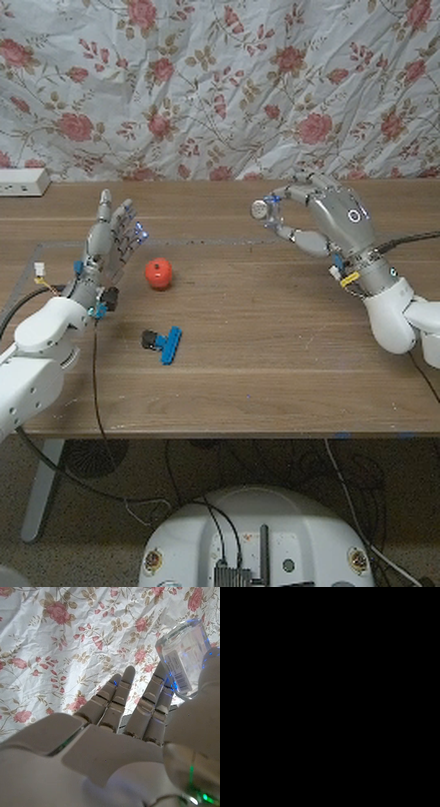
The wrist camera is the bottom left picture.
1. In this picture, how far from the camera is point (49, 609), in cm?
about 44.9 cm
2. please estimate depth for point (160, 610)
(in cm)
about 50.9 cm
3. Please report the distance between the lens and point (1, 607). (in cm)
about 41.4 cm
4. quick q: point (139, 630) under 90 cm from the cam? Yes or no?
yes
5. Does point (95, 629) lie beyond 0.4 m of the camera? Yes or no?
yes
